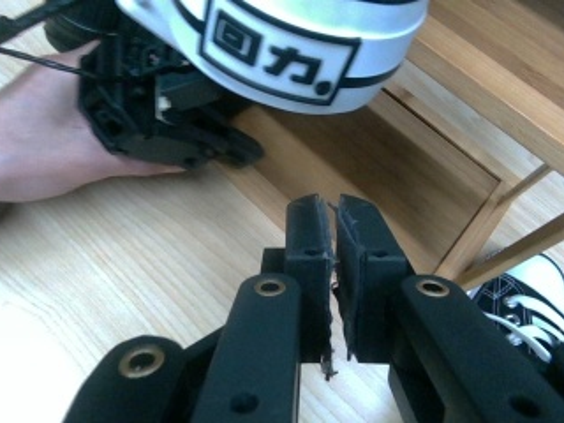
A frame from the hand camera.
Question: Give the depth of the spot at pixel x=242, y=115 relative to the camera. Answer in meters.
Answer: 0.361 meters or so.

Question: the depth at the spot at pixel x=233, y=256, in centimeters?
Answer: Estimated at 29.1 centimeters.

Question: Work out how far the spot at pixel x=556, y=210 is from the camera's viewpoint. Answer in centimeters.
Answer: Its depth is about 38.6 centimeters.

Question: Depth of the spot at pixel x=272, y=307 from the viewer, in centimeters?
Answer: About 6.6 centimeters from the camera.

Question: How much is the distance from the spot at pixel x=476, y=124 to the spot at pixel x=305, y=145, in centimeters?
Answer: The distance is about 20.7 centimeters.

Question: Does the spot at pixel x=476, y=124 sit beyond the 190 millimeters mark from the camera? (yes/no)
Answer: yes

